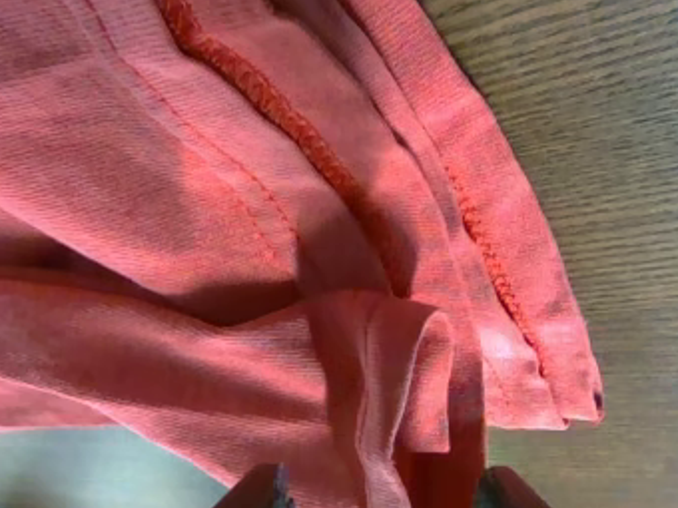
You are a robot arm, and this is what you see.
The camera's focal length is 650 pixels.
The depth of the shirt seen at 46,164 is 4.9 inches.
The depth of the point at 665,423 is 6.6 inches.
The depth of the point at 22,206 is 5.0 inches.
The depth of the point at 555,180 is 4.6 inches.
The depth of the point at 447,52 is 3.9 inches.
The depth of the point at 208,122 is 4.3 inches.
